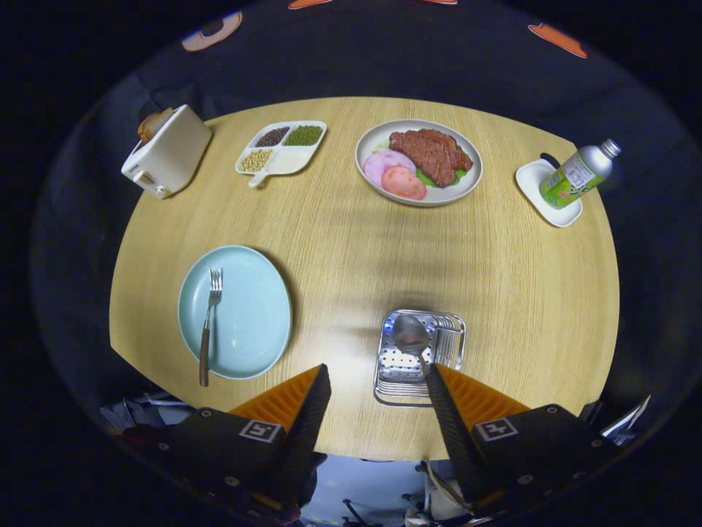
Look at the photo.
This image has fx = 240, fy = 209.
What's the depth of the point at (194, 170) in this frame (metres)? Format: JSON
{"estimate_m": 0.402}
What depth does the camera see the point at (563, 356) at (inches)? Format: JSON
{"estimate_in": 9.0}
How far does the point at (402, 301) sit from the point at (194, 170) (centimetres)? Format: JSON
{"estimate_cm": 51.7}
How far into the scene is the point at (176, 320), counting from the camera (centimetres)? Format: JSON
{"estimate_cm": 32.3}
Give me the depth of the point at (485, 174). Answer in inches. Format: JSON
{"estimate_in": 13.3}
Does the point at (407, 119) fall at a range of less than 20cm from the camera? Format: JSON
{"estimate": false}
